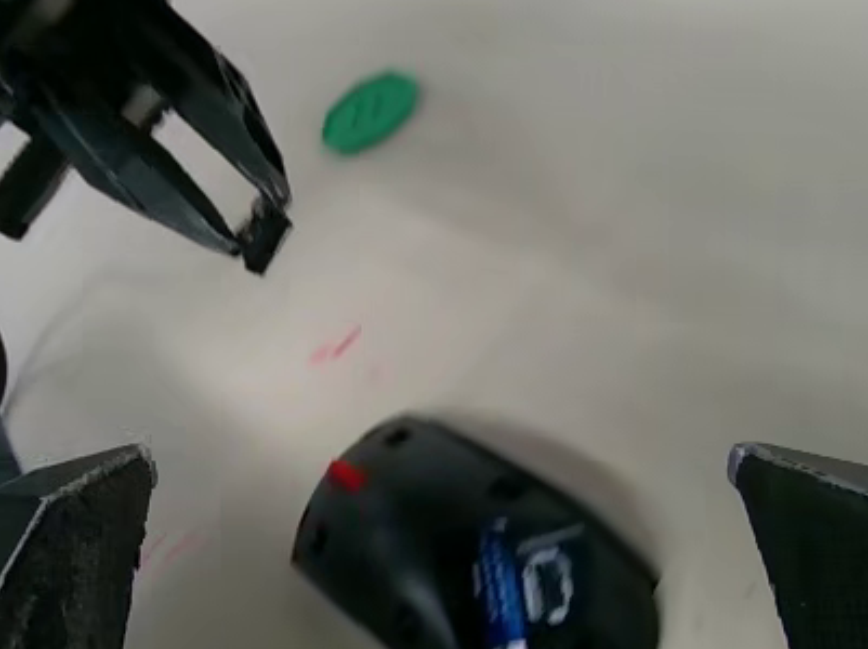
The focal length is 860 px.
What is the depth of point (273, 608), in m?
0.26
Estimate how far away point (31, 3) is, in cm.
19.2
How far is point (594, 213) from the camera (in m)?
0.28
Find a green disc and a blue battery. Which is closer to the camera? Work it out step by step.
Green disc: pixel (375, 107), depth ≈ 38.0 cm
Blue battery: pixel (496, 565), depth ≈ 20.5 cm
Comparison: 20.5 < 38.0
Closer: blue battery
